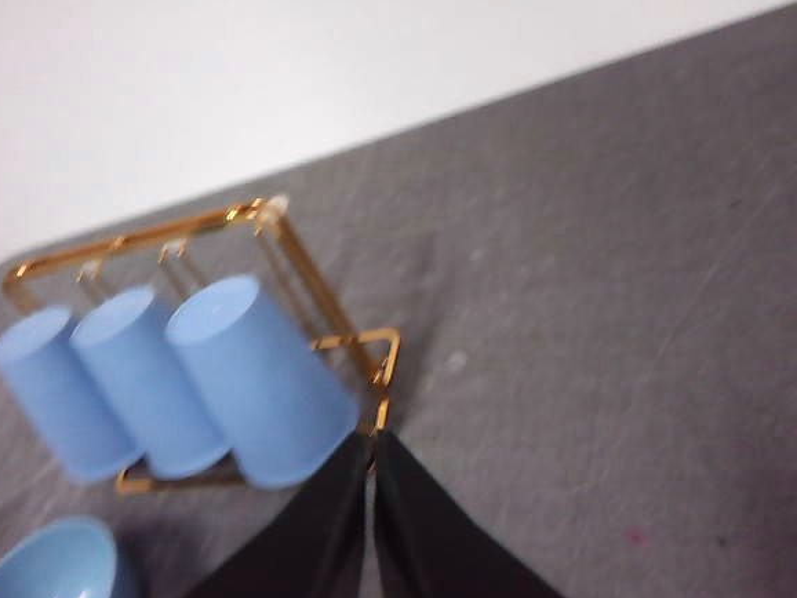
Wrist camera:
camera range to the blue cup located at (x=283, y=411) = 340mm
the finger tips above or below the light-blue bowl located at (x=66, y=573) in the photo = above
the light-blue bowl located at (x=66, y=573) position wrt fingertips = 196mm to the left, 241mm down, 212mm forward
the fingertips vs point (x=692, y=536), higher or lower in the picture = higher
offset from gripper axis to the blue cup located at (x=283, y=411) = 46mm to the left, 107mm down
